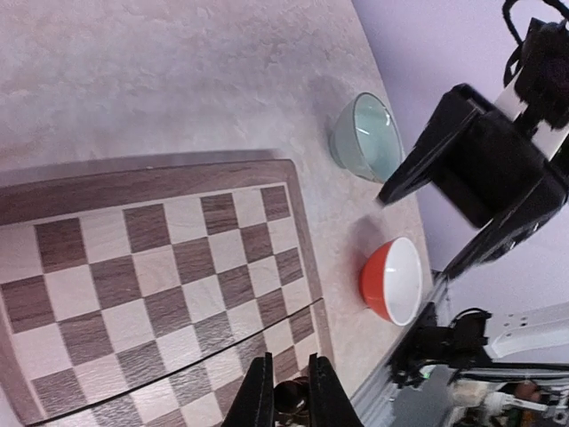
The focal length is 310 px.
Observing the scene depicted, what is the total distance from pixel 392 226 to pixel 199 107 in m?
0.362

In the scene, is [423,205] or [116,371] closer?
[116,371]

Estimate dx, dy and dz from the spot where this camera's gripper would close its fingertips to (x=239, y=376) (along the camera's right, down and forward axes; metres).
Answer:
(-0.039, 0.081, 0.136)

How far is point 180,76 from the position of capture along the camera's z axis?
257 mm

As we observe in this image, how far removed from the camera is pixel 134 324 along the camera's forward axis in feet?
0.596

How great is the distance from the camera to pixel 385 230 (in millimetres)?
477

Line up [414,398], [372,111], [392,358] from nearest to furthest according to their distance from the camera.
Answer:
[372,111]
[392,358]
[414,398]

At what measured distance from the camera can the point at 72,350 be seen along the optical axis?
14.9 cm

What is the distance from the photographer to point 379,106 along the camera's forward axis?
15.48 inches

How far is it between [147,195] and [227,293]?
0.314 ft

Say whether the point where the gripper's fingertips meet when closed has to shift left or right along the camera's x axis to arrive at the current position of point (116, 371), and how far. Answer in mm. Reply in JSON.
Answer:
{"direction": "left", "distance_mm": 111}

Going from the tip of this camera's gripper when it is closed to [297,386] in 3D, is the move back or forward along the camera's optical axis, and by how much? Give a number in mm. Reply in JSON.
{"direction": "back", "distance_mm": 21}

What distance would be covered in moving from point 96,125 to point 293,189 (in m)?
0.188

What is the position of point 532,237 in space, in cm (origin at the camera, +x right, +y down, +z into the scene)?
(50.9, 4.9, 50.6)

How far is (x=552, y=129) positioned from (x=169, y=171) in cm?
24.8

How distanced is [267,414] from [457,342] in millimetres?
488

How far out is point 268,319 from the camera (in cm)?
26.1

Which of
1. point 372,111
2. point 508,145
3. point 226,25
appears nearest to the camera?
point 508,145

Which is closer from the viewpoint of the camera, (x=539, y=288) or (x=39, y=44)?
(x=39, y=44)

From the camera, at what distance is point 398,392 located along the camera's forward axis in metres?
0.455

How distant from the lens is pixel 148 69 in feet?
0.769

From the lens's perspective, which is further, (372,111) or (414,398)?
(414,398)

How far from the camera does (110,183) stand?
7.26 inches

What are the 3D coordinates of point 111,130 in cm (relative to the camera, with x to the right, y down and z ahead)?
(-13.3, -6.4, 20.9)

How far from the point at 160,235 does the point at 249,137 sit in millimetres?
145

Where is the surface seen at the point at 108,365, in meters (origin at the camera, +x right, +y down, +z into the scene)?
(-0.114, 0.097, 0.163)

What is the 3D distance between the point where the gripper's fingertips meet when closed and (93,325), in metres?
0.140
